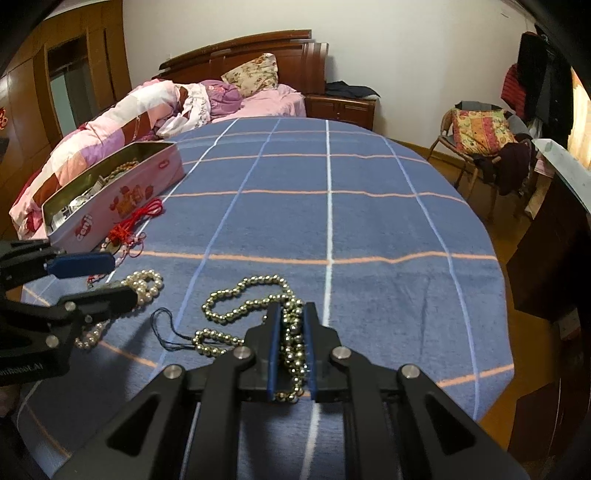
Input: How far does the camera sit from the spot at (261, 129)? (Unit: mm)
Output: 355 millimetres
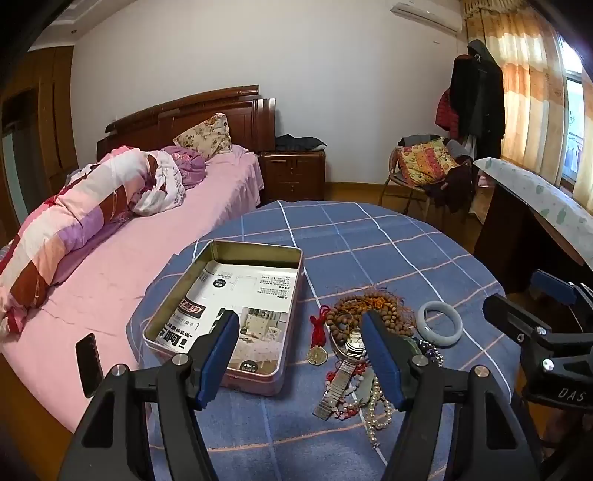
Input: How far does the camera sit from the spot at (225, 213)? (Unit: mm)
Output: 949 millimetres
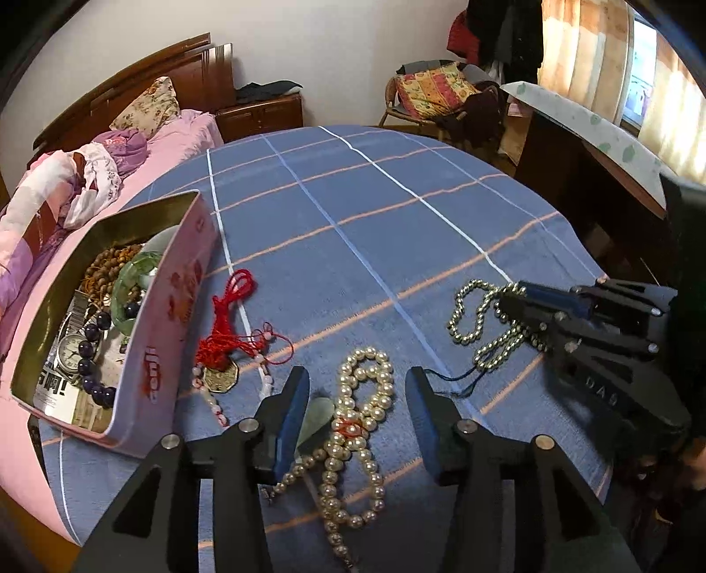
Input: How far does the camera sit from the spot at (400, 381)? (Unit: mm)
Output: 142 millimetres
